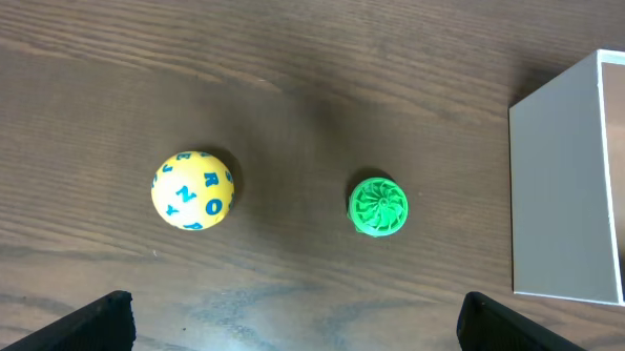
[INFO] the yellow ball from gripper fingertips: 18.0 cm
